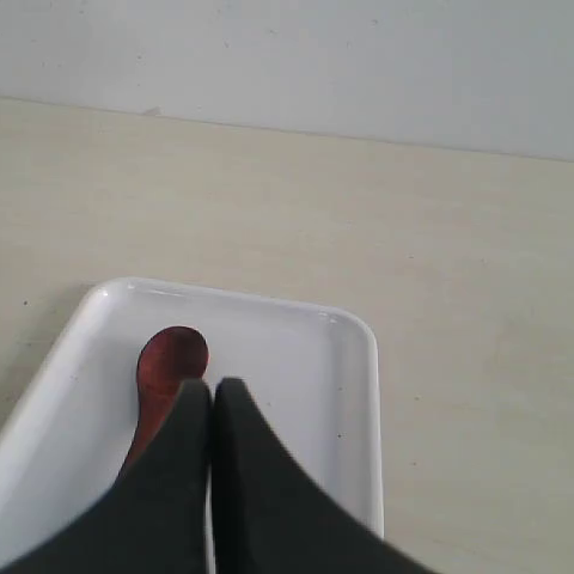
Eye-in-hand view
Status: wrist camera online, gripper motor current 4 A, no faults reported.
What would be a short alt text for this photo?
Gripper above a reddish-brown spoon in a white tray
Check: the tray at (x=318, y=370) lies to the left of the end effector? (yes/no)
no
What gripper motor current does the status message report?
The status message reports a gripper motor current of 4 A.
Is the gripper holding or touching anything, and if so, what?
The dark gripper partly hides the spoon, so it isn't clear whether it is touching or holding anything.
How far should the end effector advance along its axis to be level with the spoon at (x=170, y=365)? Give it in centimetres.
approx. 21 cm
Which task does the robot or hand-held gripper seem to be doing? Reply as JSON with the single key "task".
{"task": "picking up or placing a spoon in a tray"}
Along the direction of approach, how far does the tray at (x=318, y=370) lie ahead of the tips? Give it in centimetres.
approx. 23 cm
